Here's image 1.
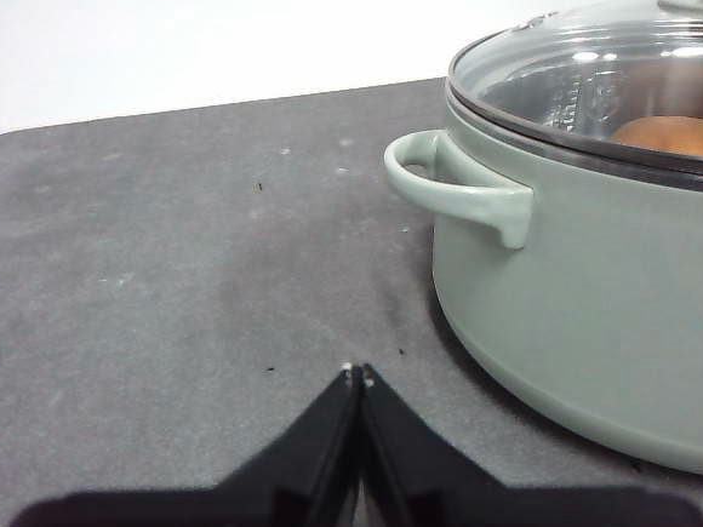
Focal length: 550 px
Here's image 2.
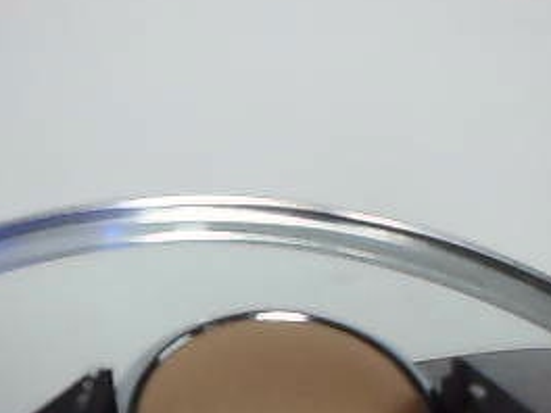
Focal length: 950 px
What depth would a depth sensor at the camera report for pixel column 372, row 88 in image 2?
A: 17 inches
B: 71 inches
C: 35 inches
C
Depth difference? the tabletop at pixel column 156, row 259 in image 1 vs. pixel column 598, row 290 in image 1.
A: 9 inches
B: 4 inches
A
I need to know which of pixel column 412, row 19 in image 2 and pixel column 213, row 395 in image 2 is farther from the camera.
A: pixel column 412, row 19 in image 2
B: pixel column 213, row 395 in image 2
A
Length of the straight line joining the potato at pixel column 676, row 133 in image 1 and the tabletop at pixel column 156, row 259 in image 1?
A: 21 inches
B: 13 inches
B
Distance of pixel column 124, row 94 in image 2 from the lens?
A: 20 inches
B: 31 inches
B
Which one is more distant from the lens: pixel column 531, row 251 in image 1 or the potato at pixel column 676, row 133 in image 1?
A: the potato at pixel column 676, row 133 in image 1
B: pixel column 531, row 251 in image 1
A
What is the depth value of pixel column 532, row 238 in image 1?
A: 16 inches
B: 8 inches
B
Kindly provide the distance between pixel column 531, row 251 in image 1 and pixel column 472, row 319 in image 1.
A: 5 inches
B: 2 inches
B
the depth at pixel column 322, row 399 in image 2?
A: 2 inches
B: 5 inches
B
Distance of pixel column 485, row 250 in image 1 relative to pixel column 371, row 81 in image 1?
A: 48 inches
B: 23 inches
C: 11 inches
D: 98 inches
B
